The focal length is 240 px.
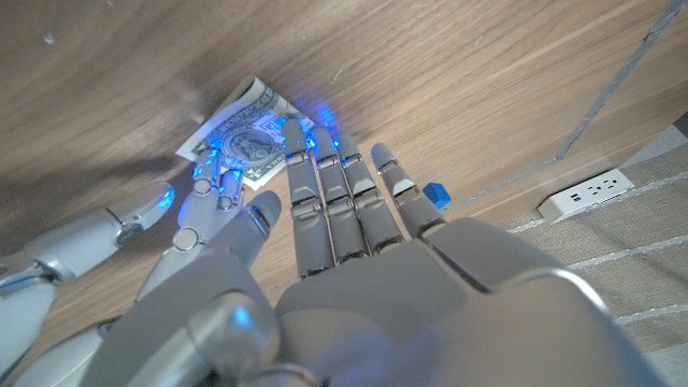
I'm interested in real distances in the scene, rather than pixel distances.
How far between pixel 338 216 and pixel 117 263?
0.262 m

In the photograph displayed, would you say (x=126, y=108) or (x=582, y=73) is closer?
(x=126, y=108)

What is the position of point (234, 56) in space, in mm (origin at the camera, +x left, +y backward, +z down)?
(53, -123, -67)

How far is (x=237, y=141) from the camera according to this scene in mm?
162

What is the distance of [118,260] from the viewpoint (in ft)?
0.773

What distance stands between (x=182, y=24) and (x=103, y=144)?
0.280 ft

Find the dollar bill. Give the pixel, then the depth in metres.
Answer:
(242, 135), 0.160 metres

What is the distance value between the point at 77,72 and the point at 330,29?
0.391ft

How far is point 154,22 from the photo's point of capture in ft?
0.340

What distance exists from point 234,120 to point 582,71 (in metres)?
0.294

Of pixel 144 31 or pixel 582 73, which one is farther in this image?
pixel 582 73

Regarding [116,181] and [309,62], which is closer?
[309,62]

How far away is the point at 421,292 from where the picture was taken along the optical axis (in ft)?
0.192

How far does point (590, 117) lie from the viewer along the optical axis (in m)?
0.288

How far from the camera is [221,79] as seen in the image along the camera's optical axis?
0.427 ft

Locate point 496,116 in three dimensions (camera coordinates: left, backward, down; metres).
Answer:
(-0.151, -0.232, -0.073)

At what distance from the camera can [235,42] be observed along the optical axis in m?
0.119

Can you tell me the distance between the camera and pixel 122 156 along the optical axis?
0.149 meters
